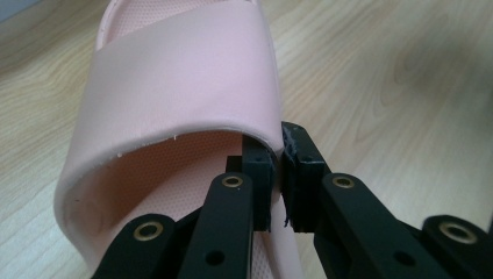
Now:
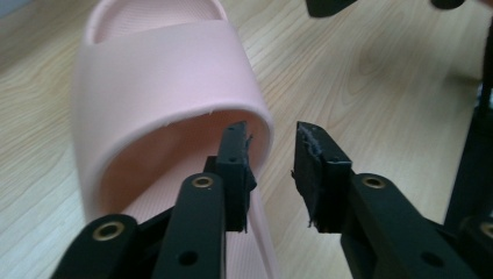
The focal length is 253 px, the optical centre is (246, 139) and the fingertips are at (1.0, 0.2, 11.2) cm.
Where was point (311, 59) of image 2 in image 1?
[342, 64]
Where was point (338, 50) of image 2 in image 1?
[373, 55]
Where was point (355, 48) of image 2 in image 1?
[391, 53]
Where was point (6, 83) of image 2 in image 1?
[24, 79]
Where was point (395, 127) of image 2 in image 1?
[431, 143]
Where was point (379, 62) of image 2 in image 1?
[417, 70]
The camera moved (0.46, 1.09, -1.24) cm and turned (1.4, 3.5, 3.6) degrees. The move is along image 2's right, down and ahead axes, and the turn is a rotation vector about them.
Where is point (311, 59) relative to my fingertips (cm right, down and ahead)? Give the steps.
In image 1: (342, 64)
Lens distortion: small
Corrected for the turn = (342, 64) rotated by (-1.4, -3.5, -3.6) degrees = (320, 67)
Disparity in x = 320 - 311 = 9 px, too small to triangulate
Depth by eye ≈ 23.1 cm
Right of the camera = (x - centre x) · depth / focal length = (311 - 246) · 23.1 / 253 = 5.9 cm
Down from the camera = (y - centre y) · depth / focal length = (59 - 139) · 23.1 / 253 = -7.3 cm
Offset = (right, down, depth) - fingertips = (5.9, -7.3, 23.1) - (1.0, 0.2, 11.2) = (4.9, -7.5, 11.9) cm
If I closed now, would that point be between the fingertips? no
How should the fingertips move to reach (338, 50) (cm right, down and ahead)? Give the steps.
In image 1: (373, 55)
Lens distortion: small
Corrected for the turn = (373, 55) rotated by (-1.4, -3.5, -3.6) degrees = (348, 57)
Disparity in x = 348 - 338 = 10 px
Pixels from centre = 348 - 246 = 102 px
Depth = (focal length · move right - pixels from centre · move ahead) / disparity = (253 · 0.46 - 102 · (-1.24)) / 10 = (116.38 - (-126.48)) / 10 = 242.86 / 10 = 24.3 cm
Right of the camera = (x - centre x) · depth / focal length = (338 - 246) · 24.3 / 253 = 8.8 cm
Down from the camera = (y - centre y) · depth / focal length = (50 - 139) · 24.3 / 253 = -8.5 cm
Offset = (right, down, depth) - fingertips = (8.8, -8.5, 24.3) - (1.0, 0.2, 11.2) = (7.8, -8.7, 13.1) cm
If I closed now, would that point be between the fingertips? no
